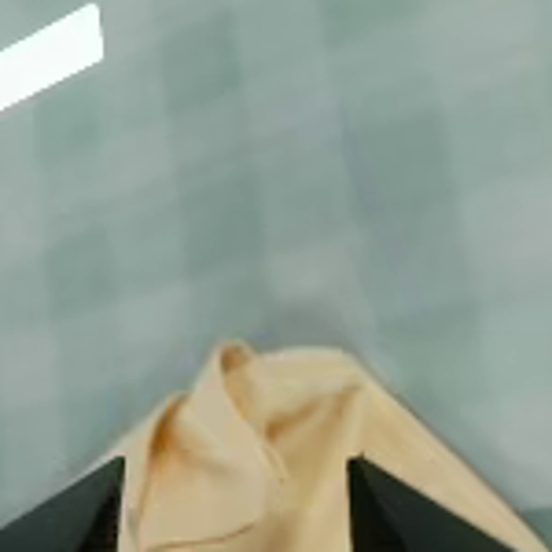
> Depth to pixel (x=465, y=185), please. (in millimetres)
307
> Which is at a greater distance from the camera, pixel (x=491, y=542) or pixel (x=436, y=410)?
pixel (x=436, y=410)
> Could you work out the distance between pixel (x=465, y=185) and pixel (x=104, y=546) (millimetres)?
193
